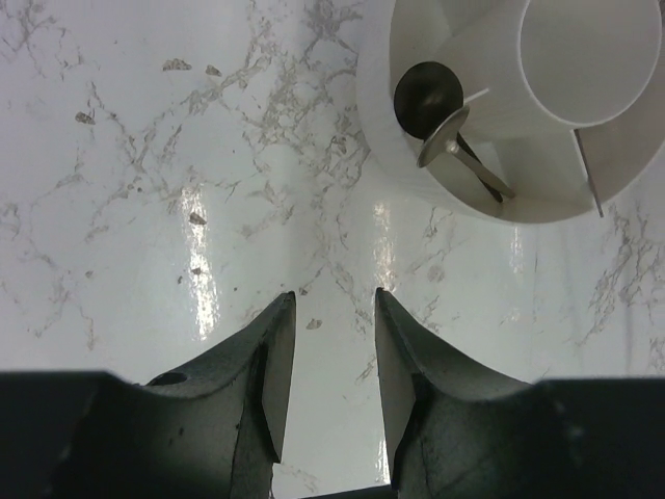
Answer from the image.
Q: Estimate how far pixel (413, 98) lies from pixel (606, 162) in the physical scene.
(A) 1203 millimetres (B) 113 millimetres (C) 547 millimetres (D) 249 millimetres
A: B
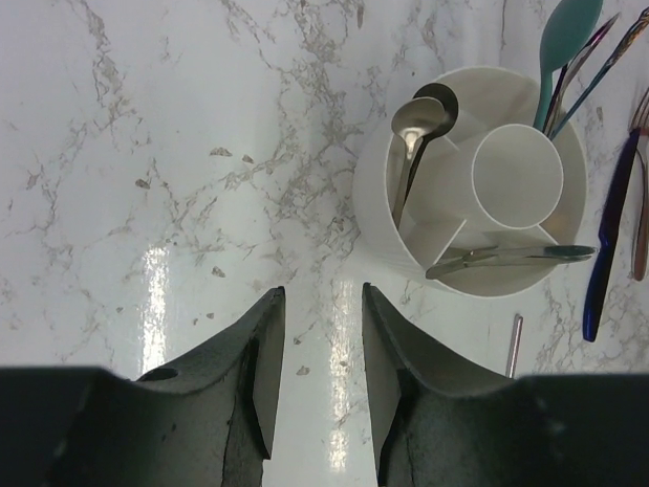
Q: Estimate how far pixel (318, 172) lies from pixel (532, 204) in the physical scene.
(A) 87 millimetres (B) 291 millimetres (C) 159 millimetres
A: C
